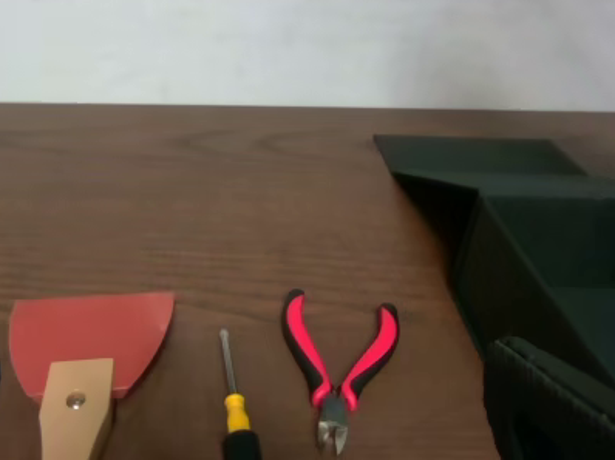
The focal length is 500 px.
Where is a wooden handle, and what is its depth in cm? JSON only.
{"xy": [76, 403], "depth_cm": 25.7}
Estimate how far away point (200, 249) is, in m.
0.388
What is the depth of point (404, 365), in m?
0.300
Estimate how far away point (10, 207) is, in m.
0.430
